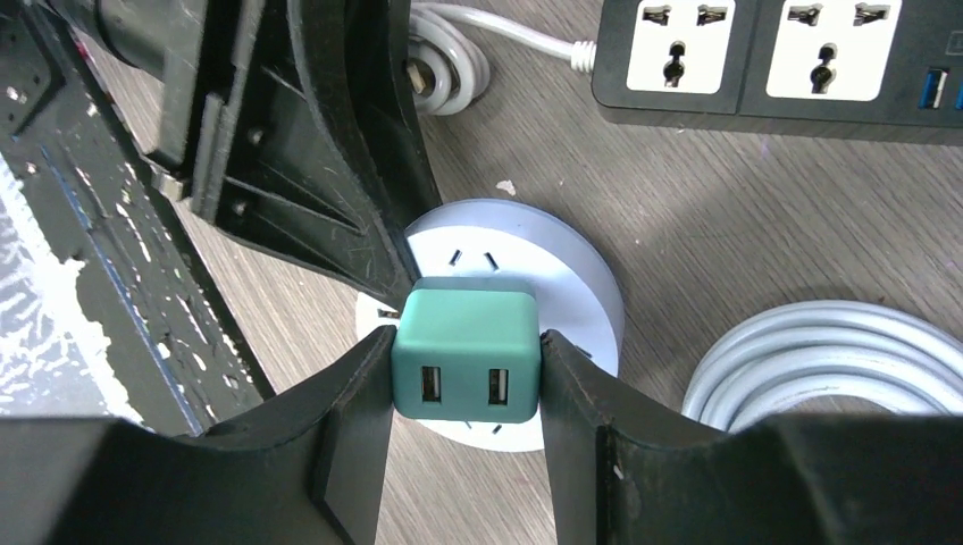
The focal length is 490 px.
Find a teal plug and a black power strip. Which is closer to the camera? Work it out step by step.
Teal plug: pixel (466, 351), depth ≈ 12.5 cm
Black power strip: pixel (837, 68), depth ≈ 16.8 cm
Compare the depths: 12.5 < 16.8
Answer: teal plug
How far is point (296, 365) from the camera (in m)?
0.296
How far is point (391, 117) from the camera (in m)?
0.187
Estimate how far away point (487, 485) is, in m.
0.257
